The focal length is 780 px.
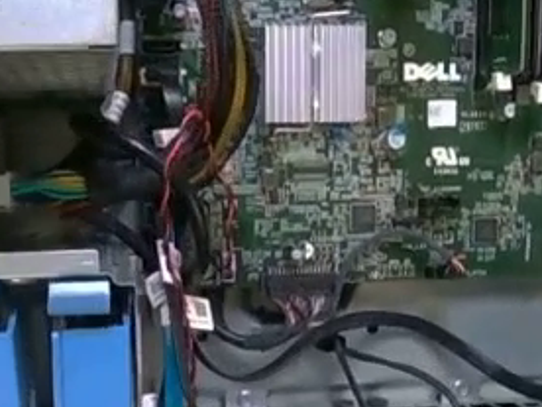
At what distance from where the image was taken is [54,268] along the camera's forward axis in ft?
0.651

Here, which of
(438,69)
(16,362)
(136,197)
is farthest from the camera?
(438,69)

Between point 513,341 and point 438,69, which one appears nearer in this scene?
point 438,69

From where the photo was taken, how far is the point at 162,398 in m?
0.274

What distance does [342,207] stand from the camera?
360 mm

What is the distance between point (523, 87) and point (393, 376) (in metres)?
0.144

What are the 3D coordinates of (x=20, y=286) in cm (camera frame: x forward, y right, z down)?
(20.6, -6.9, 2.2)

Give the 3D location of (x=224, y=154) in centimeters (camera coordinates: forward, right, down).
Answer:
(28.9, -1.7, -1.8)

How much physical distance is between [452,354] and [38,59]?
25.9cm

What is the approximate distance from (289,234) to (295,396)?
8.0cm

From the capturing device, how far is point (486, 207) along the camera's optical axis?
376 mm

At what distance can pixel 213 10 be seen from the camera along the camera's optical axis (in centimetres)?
27.1

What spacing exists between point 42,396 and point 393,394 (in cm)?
21.0

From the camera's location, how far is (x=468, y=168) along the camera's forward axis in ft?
1.222

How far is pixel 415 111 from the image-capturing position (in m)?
0.365

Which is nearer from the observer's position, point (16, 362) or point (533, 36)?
point (16, 362)

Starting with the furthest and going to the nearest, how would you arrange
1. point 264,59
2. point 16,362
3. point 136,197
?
point 264,59 > point 136,197 > point 16,362

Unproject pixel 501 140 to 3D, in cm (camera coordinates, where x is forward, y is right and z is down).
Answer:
(37.5, 10.4, -2.7)

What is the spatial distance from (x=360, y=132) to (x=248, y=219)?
63 mm

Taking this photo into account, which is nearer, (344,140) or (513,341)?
(344,140)

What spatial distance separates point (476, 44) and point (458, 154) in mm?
48

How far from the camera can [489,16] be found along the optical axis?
0.359 meters

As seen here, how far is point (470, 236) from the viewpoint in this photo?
1.230ft
